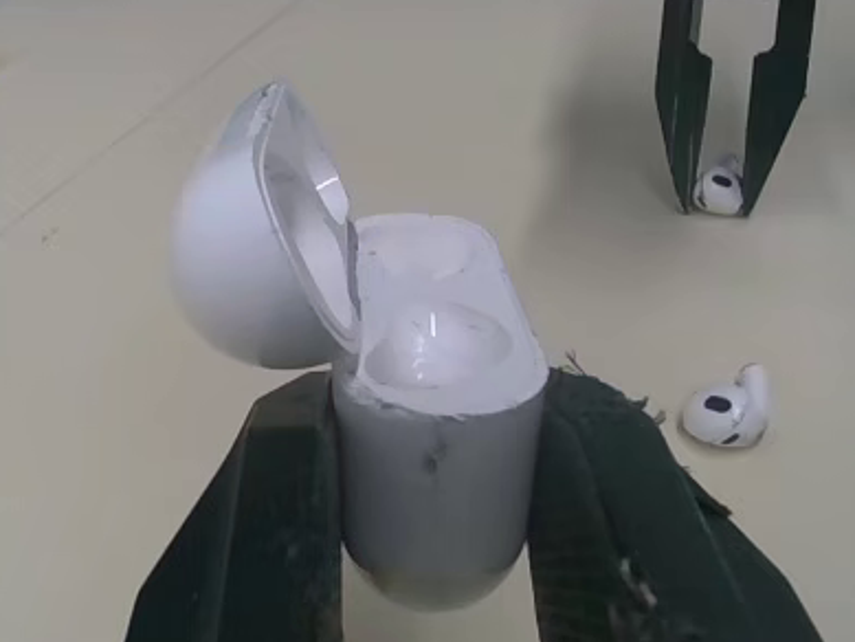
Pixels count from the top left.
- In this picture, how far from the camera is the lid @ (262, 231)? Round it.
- 8 cm
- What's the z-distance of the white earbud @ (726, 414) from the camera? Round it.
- 20 cm
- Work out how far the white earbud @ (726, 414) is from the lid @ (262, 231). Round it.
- 15 cm
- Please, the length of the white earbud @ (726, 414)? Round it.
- 2 cm
